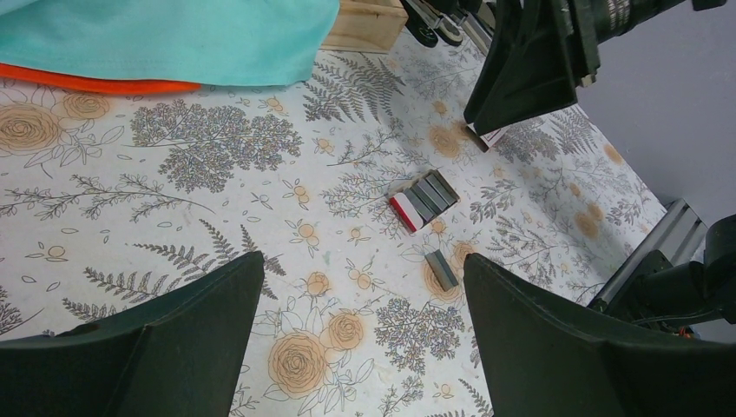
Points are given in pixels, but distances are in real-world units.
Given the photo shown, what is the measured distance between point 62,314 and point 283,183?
164 millimetres

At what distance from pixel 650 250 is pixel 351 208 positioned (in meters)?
0.450

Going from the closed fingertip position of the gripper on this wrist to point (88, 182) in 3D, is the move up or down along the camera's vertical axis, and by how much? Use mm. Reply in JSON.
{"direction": "up", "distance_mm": 38}

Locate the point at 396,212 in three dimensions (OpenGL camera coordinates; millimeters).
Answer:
(24, 0, -346)

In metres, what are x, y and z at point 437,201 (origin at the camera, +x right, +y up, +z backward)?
(0.065, 0.011, -0.364)

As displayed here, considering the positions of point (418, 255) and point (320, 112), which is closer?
point (418, 255)

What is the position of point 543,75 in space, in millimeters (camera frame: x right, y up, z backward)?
(139, 110, -296)

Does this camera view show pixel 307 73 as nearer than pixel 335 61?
Yes

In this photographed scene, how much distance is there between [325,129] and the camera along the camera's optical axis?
1.169ft

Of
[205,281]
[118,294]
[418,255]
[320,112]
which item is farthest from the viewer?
[320,112]

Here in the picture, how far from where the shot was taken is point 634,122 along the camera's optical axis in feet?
2.153

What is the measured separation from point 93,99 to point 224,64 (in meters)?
0.099

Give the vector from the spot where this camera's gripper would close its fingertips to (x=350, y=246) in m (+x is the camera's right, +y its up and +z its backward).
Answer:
(-0.014, -0.009, -0.157)

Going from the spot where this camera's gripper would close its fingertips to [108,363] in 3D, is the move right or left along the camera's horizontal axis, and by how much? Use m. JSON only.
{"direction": "left", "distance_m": 0.041}

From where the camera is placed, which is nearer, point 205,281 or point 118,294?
point 205,281

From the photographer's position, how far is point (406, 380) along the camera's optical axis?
0.272 metres

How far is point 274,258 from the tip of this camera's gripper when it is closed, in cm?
14.2

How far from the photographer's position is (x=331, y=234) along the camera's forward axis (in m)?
0.303

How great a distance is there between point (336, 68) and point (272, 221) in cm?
20.8

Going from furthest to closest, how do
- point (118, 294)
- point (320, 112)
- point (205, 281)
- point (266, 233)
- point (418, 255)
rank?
point (320, 112) > point (418, 255) > point (266, 233) > point (118, 294) > point (205, 281)

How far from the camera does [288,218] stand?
294 mm

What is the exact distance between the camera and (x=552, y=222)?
0.445 m

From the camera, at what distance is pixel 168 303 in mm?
91

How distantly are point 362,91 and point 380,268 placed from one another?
0.674 feet

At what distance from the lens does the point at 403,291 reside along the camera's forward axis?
308 mm

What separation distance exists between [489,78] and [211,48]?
23.8cm

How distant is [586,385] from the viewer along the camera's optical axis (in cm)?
6.8
